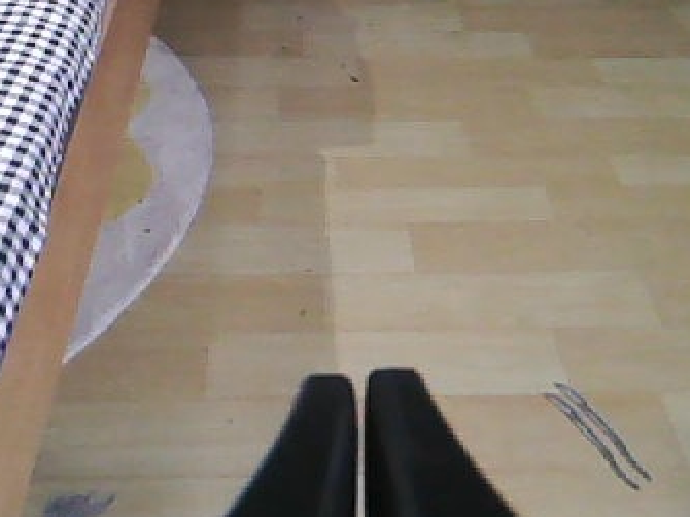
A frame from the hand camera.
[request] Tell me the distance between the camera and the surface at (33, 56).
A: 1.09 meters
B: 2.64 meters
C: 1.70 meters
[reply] A
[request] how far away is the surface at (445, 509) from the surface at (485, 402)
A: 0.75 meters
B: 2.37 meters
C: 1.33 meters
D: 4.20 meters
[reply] C
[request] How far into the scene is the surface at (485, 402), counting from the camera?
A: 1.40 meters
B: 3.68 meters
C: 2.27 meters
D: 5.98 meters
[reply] A
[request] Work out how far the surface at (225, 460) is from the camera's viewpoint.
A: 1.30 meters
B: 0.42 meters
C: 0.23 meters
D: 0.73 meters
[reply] A
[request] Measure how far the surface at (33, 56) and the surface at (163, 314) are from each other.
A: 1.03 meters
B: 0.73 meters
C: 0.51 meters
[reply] C
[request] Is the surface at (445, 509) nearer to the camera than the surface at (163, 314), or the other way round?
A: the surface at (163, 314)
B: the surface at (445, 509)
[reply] B
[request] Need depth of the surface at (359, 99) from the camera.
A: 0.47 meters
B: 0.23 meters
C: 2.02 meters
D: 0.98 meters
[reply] C
